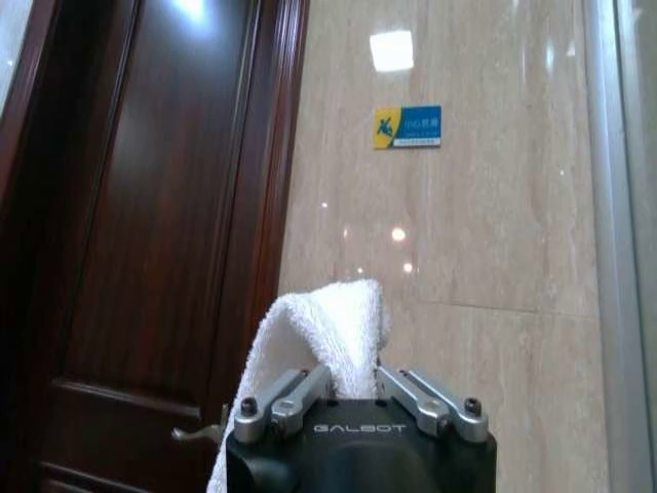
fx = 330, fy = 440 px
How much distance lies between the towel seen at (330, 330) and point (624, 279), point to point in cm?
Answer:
Approx. 47.2 cm
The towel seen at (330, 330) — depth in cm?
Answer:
Approx. 18.2 cm
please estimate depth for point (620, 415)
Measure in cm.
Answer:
Approx. 42.9 cm
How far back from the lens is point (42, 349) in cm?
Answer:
Approx. 83.8 cm
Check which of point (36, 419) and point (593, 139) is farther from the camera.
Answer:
Point (36, 419)
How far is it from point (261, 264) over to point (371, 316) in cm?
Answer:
Approx. 44.7 cm
